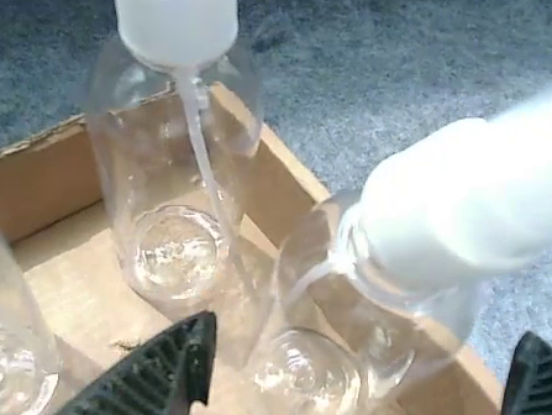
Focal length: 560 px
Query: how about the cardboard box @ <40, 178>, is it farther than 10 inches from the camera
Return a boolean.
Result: false
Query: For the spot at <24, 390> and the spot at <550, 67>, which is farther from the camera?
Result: spot at <550, 67>
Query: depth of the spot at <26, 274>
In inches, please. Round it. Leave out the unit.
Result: 7
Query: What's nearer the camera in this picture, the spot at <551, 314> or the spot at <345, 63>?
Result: spot at <551, 314>
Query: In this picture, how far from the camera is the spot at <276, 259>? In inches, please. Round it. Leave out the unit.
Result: 8
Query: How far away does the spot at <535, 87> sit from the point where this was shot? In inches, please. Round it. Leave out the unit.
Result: 11
